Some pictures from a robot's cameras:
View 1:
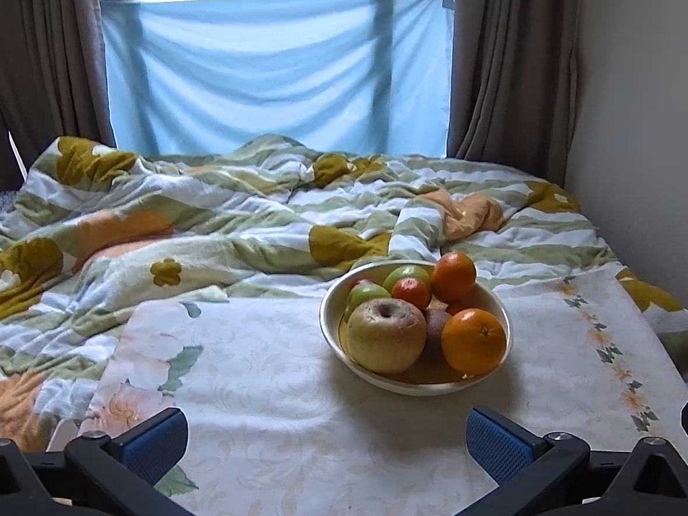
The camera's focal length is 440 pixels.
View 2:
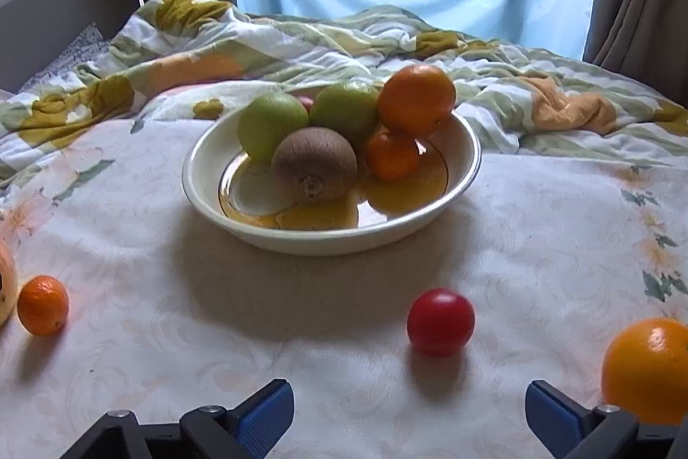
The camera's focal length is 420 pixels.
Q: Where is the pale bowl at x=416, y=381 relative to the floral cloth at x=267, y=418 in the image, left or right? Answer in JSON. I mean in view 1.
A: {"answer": "right"}
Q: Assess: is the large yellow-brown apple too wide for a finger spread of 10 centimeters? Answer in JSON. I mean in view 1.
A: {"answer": false}
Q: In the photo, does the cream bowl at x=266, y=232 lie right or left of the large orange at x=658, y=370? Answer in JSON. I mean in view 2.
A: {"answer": "left"}
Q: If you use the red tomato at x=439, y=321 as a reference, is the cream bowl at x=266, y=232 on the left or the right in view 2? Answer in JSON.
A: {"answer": "left"}
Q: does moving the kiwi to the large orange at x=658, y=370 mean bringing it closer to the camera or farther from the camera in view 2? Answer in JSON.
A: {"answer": "closer"}
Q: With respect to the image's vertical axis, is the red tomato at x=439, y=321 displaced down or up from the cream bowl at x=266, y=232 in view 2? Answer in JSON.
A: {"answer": "down"}
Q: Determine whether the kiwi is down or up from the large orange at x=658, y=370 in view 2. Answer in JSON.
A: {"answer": "up"}
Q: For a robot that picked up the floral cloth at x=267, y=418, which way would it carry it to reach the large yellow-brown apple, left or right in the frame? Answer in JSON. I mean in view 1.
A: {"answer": "right"}
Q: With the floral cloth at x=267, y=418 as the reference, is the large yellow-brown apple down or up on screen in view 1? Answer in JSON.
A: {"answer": "up"}
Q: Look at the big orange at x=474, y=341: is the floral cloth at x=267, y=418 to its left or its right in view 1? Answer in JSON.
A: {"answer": "left"}
